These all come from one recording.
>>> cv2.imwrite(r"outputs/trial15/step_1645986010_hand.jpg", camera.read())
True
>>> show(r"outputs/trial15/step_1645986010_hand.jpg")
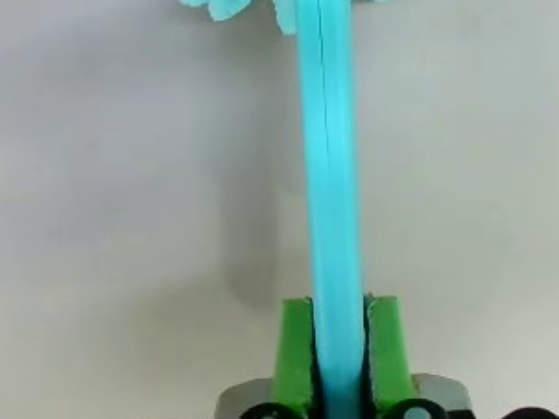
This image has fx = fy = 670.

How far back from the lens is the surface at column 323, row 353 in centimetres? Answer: Looking through the camera, the surface at column 323, row 353 is about 12.7 centimetres away.
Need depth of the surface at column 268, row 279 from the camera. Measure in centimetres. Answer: The distance from the camera to the surface at column 268, row 279 is 20.6 centimetres.
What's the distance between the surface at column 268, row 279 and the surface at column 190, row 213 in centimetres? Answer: From the surface at column 268, row 279 to the surface at column 190, row 213 it is 3.1 centimetres.
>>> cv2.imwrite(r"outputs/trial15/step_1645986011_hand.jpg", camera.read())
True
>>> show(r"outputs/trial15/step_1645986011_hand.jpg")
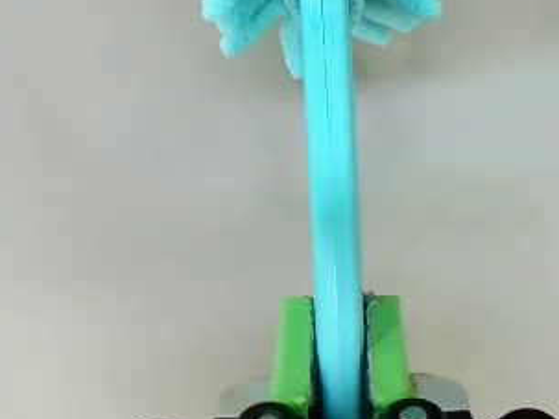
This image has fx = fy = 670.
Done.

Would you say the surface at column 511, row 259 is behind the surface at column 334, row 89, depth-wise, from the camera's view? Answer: Yes.
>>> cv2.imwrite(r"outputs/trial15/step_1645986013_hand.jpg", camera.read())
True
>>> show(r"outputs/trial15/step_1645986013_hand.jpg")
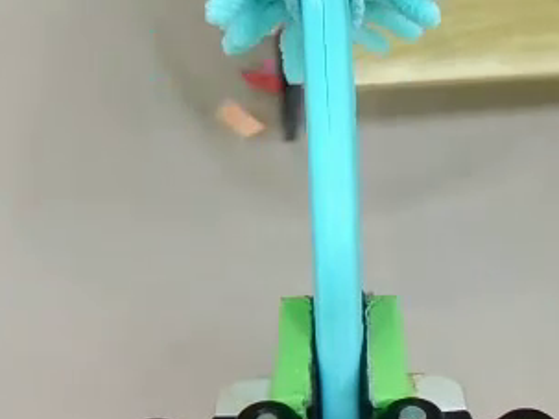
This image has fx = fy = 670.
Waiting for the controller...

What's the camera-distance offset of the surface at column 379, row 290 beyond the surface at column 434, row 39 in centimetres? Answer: The depth offset of the surface at column 379, row 290 relative to the surface at column 434, row 39 is 13.8 centimetres.
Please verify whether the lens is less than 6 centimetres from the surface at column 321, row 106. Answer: No.
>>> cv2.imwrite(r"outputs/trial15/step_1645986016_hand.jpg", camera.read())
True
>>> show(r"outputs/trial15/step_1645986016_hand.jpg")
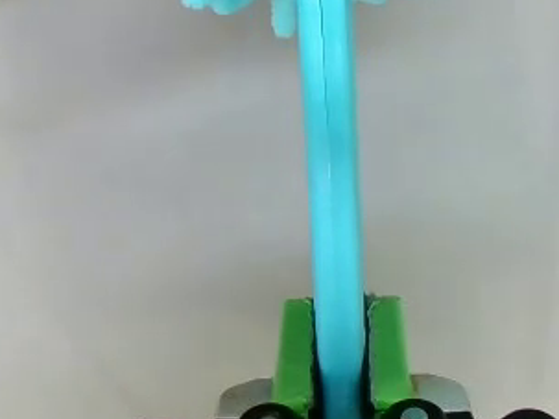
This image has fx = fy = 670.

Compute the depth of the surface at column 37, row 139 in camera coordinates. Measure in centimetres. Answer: The surface at column 37, row 139 sits 34.9 centimetres from the camera.
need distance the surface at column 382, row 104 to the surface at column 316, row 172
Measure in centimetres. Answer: From the surface at column 382, row 104 to the surface at column 316, row 172 it is 22.2 centimetres.
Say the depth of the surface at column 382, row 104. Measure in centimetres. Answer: By my estimate, the surface at column 382, row 104 is 33.2 centimetres from the camera.
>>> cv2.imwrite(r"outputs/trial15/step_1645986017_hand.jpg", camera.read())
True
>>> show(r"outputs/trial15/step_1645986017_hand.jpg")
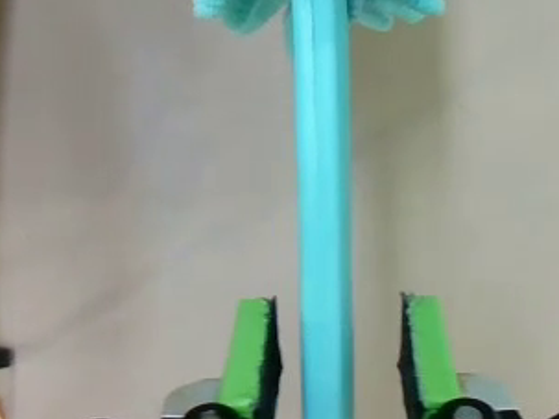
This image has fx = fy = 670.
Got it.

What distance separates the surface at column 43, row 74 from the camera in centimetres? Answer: Measured from the camera, the surface at column 43, row 74 is 37.9 centimetres away.
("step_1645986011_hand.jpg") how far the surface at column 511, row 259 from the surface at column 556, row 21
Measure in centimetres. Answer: The actual distance between the surface at column 511, row 259 and the surface at column 556, row 21 is close to 10.0 centimetres.
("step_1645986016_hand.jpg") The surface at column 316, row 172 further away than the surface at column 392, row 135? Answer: No.
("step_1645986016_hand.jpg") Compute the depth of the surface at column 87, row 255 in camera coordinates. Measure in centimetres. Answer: Measured from the camera, the surface at column 87, row 255 is 35.3 centimetres away.
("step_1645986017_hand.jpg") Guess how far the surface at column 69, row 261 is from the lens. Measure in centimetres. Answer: Measured from the camera, the surface at column 69, row 261 is 36.5 centimetres away.
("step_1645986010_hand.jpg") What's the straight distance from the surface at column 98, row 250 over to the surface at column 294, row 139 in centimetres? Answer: From the surface at column 98, row 250 to the surface at column 294, row 139 it is 6.8 centimetres.
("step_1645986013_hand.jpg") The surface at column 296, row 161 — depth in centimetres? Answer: The depth of the surface at column 296, row 161 is 63.6 centimetres.
